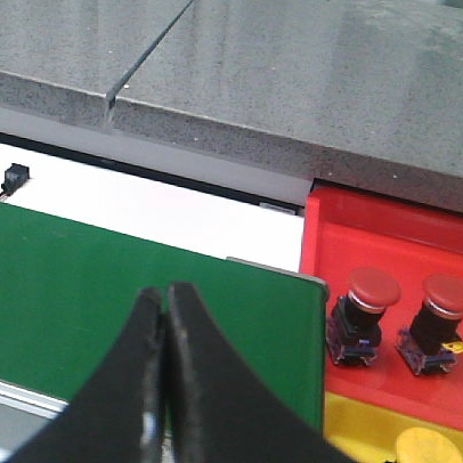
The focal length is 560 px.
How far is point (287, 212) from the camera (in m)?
0.61
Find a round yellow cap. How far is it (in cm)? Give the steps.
Location: (420, 445)
Edge pixels: (396, 445), (454, 445)
Span in the image = 454 − 396 = 58 px
Actual span ≈ 3.3 cm
Depth = focal length × actual span ÷ span in the image = 560 × 3.3 ÷ 58 = 31.9 cm
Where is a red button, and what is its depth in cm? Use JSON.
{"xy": [447, 291], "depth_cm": 41.4}
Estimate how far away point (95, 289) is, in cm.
39.0
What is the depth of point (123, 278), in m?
0.40
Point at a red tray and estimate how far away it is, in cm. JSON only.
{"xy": [354, 229], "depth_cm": 58.9}
